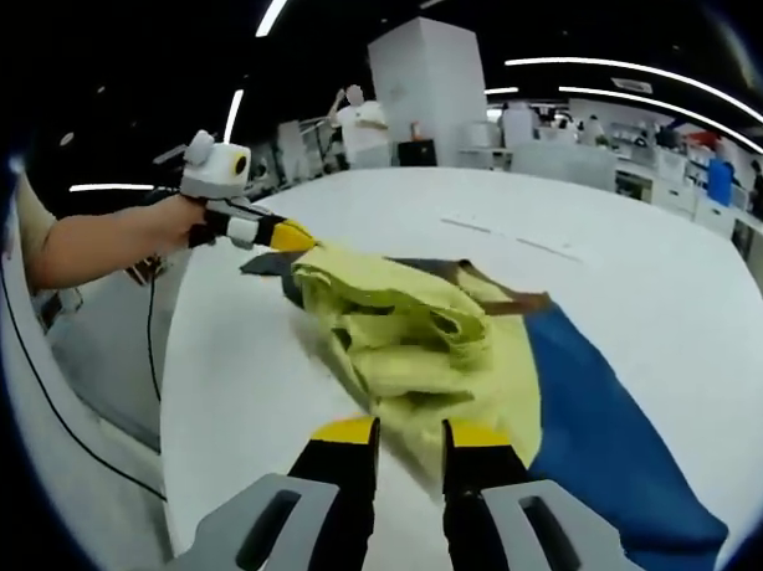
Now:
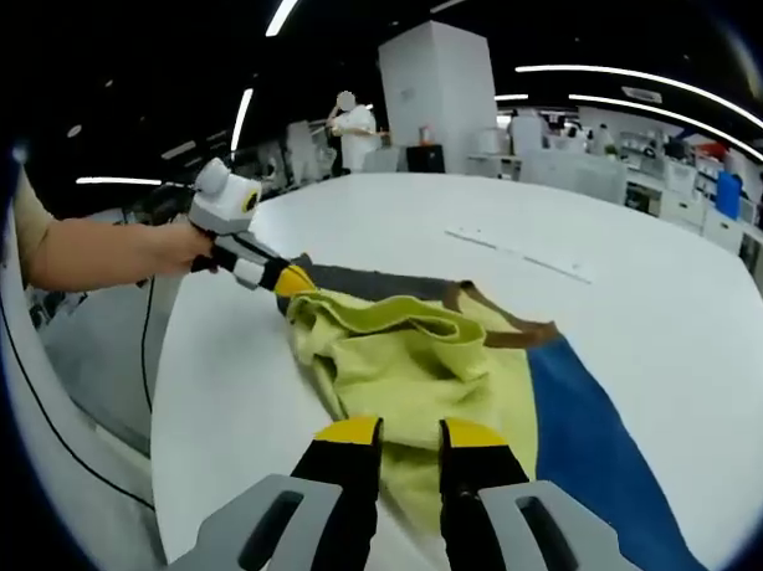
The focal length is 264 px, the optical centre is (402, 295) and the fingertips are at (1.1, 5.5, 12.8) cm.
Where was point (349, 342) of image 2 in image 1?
[352, 316]
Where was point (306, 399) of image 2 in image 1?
[315, 372]
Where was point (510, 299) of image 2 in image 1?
[505, 276]
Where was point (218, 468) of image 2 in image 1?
[227, 450]
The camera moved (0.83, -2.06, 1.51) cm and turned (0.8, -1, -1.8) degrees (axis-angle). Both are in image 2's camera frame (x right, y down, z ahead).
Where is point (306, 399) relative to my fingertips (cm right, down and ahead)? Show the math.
Same point in image 1: (315, 372)
Lens distortion: too large to triangulate
Estimated depth ~ 20.9 cm
Right of the camera ~ -8.4 cm
Down from the camera ~ 9.2 cm
From the fingertips = (right, down, depth) - fingertips = (-8.4, 9.2, 20.9) - (1.1, 5.5, 12.8) = (-9.5, 3.7, 8.1) cm
Is that point where the fingertips would close? no
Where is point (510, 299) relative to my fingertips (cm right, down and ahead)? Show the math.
Same point in image 1: (505, 276)
Lens distortion: too large to triangulate
Estimated depth ~ 29.2 cm
Right of the camera ~ 12.7 cm
Down from the camera ~ 0.5 cm
From the fingertips = (right, down, depth) - fingertips = (12.7, 0.5, 29.2) - (1.1, 5.5, 12.8) = (11.6, -5.0, 16.4) cm
Is that point where the fingertips would close? no
